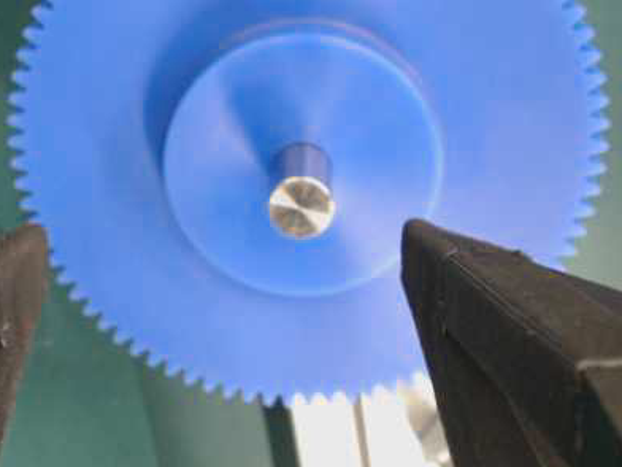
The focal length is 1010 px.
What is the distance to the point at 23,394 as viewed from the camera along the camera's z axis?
0.964ft

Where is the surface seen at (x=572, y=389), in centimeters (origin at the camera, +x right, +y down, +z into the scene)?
(2.5, 1.5, 10.1)

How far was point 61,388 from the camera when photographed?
293 millimetres

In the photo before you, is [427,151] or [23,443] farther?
[23,443]

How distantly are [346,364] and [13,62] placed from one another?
125 millimetres

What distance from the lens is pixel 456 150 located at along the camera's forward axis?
0.168 m

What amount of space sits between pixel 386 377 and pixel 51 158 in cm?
7.0

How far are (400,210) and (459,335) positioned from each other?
0.036 metres

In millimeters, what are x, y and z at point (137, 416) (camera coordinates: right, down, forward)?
(-51, 54, 296)

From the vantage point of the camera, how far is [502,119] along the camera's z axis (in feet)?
0.548

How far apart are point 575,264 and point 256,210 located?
0.136 m

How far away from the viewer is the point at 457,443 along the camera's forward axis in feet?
0.454

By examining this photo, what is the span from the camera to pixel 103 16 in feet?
0.520

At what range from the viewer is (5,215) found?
26.9cm

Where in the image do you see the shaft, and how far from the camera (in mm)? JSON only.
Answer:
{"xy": [302, 207], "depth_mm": 153}

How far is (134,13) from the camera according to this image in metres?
0.158

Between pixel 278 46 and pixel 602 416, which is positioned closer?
pixel 602 416

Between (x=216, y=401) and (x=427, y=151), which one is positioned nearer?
(x=427, y=151)
